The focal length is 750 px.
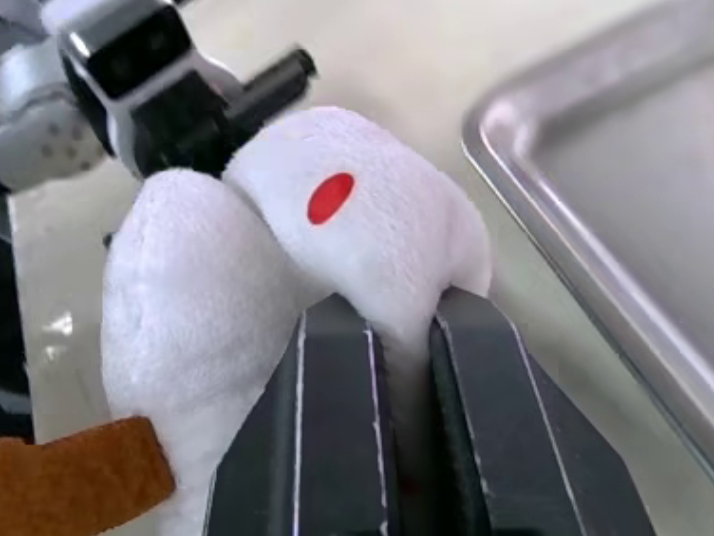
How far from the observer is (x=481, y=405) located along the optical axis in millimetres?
68

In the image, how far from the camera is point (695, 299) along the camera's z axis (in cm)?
28.4

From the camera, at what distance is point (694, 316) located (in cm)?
28.0

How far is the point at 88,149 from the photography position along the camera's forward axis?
379 millimetres

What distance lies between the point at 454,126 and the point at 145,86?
6.73 inches

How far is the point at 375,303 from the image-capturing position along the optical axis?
0.087 metres

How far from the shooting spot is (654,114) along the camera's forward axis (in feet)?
1.183

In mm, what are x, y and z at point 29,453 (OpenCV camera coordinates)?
(-44, 25, 98)

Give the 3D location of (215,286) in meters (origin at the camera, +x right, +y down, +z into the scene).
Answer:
(-0.020, 0.003, 0.106)

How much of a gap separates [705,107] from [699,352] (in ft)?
0.455

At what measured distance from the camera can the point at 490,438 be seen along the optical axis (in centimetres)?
6.6

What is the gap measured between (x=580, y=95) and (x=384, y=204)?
311mm

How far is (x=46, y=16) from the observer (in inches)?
10.97

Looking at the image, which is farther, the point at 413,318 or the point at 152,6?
the point at 152,6

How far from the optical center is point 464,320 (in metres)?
0.084

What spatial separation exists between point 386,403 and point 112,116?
0.261m

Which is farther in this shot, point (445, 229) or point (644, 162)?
point (644, 162)

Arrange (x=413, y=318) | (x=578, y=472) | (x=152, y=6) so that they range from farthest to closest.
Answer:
(x=152, y=6)
(x=413, y=318)
(x=578, y=472)

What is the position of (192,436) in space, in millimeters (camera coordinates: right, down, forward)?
(-24, 24, 106)

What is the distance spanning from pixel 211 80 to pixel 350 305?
23.7cm

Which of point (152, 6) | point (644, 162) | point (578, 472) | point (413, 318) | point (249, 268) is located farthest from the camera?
point (644, 162)

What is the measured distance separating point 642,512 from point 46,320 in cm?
39.5
